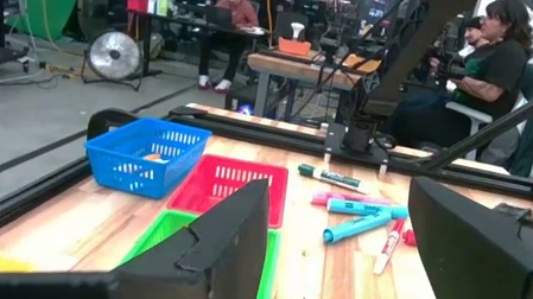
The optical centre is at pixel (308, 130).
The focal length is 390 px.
What is the camera-relative position of the fan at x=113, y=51, in centimeters, with the axes x forward, y left, z up?
(364.9, 185.3, 75.6)
